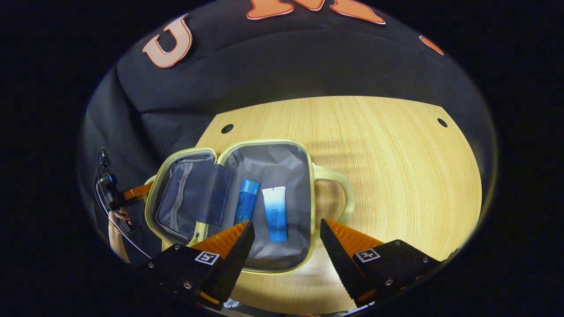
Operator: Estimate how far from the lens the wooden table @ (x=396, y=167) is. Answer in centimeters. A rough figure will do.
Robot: 25 cm
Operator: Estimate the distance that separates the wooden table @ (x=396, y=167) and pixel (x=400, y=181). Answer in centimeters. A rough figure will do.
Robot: 4 cm
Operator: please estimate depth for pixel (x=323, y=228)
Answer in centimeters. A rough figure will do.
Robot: 13 cm
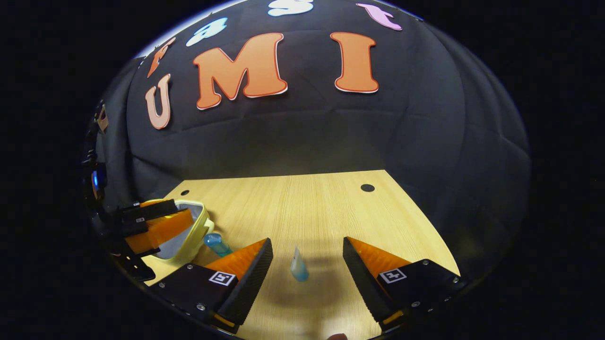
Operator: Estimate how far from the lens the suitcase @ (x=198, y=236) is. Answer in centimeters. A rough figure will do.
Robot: 31 cm
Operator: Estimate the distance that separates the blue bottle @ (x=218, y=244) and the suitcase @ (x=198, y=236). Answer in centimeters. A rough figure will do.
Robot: 18 cm
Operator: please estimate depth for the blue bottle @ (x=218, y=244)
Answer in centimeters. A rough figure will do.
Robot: 21 cm
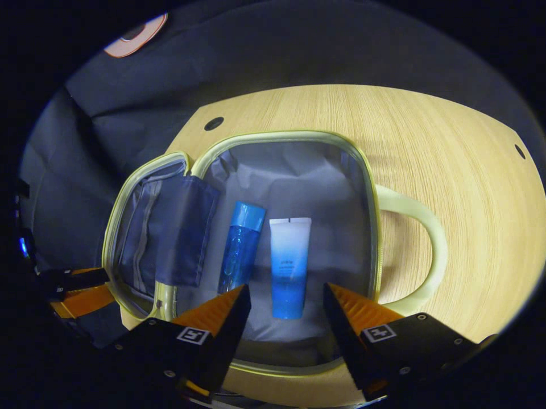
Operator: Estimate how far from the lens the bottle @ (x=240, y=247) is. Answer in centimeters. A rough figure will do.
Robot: 21 cm
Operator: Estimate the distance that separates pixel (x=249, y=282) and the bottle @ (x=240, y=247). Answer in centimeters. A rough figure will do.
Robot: 5 cm
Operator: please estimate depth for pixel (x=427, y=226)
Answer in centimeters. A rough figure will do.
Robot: 12 cm
